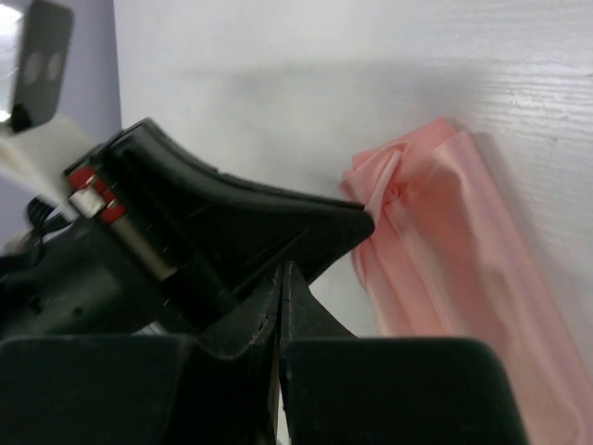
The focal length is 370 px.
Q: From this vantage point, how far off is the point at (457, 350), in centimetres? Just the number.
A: 3.3
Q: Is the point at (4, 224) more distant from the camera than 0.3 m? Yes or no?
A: yes
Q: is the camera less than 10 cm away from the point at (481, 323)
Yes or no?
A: no
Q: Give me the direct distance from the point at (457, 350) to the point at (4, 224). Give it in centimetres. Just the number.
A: 63.5
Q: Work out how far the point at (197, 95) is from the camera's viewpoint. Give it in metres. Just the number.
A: 0.347
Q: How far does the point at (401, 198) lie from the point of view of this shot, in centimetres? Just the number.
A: 19.3
